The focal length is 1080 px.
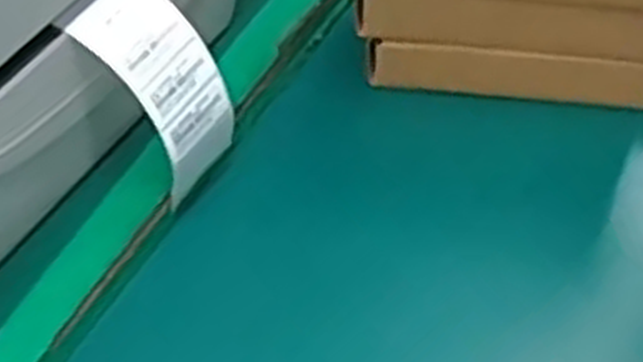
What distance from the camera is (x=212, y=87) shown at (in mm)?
432

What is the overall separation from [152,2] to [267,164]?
10.7 cm

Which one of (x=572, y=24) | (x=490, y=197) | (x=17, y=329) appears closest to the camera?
(x=17, y=329)

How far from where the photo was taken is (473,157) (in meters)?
0.504

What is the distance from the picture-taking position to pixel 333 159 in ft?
1.646

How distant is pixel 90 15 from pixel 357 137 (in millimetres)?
147

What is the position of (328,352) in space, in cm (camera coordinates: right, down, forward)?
(0.4, 9.0, 56.9)

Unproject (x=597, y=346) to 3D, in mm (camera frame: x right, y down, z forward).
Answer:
(137, 82, 549)

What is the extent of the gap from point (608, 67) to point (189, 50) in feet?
0.598

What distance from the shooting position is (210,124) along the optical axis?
432 millimetres

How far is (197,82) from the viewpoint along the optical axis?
42.5 centimetres

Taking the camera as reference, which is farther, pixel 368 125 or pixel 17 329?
pixel 368 125

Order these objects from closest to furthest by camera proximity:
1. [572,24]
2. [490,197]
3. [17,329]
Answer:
[17,329] → [572,24] → [490,197]

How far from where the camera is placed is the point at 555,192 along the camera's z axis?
507 millimetres

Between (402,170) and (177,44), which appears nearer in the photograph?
(177,44)

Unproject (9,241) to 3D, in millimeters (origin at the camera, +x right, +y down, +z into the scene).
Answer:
(-120, 23, 410)

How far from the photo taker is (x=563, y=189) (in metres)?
0.506

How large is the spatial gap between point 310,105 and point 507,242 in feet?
0.382

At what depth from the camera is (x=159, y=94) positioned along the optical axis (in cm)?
41.0

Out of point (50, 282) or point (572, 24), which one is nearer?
point (50, 282)

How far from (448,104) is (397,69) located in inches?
1.12

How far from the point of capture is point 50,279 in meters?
0.410

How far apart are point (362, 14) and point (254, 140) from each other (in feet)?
0.243
